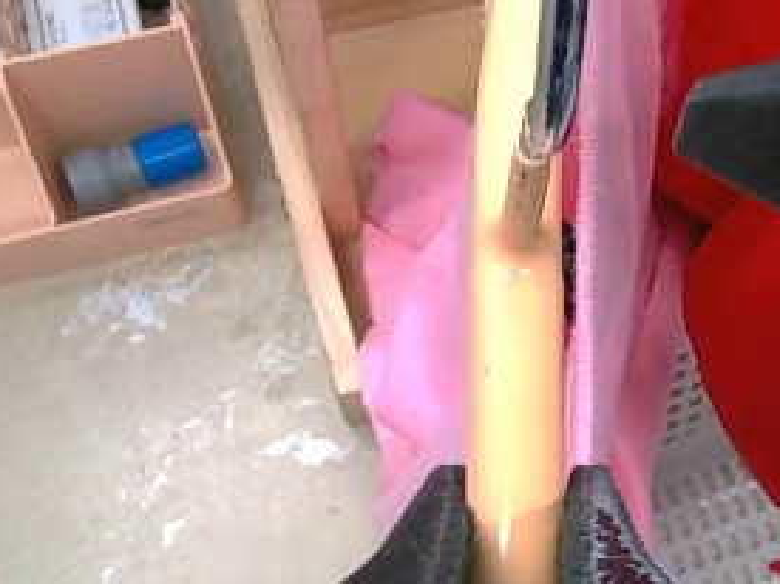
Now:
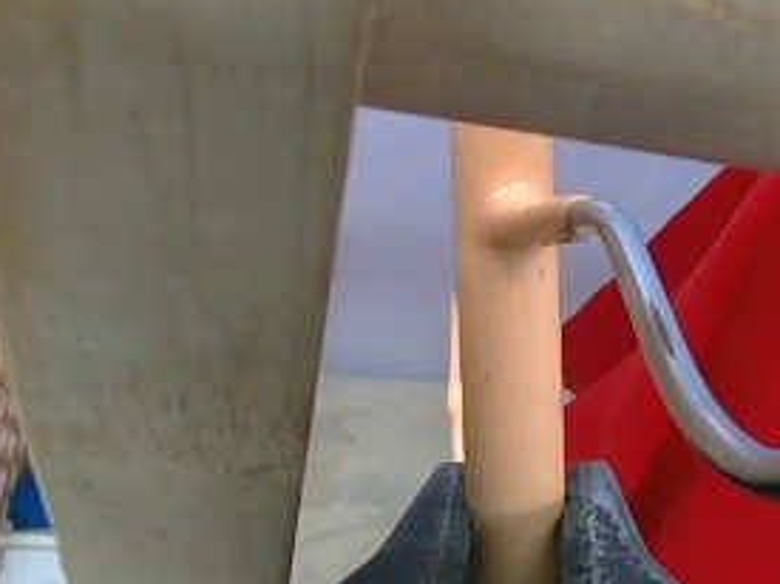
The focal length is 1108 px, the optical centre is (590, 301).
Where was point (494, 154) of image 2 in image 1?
out of view
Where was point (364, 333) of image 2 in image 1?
out of view
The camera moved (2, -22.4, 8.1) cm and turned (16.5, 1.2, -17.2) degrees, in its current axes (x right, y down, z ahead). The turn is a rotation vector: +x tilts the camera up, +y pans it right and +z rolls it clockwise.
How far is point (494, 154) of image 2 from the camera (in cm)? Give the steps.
Same point in image 1: out of view, so can't triangulate
Depth by eye ~ 12.2 cm
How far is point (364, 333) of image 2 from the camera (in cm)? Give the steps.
Same point in image 1: out of view, so can't triangulate
Depth by eye ~ 66.0 cm
